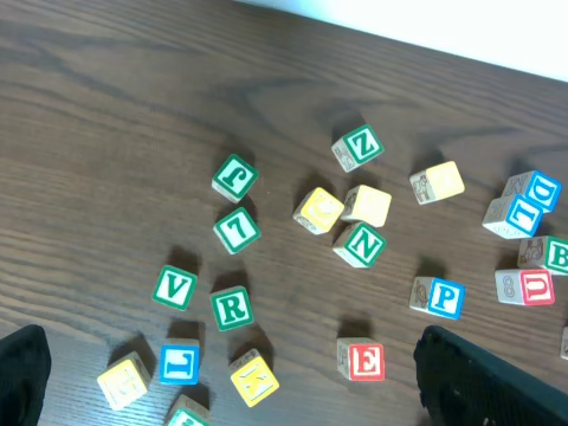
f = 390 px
how far up or down should you move the gripper, in its own frame, to line up on the red-edged block located at column 361, row 366?
a. 7.2 inches down
b. 7.2 inches up
a.
How far to go forward till I'm level with the red-edged block located at column 361, row 366?
a. 6.3 inches
b. 4.3 inches
a.
Relative to the TCP, is the red-edged block located at column 361, row 366 off to the right?
a. Yes
b. No
a.
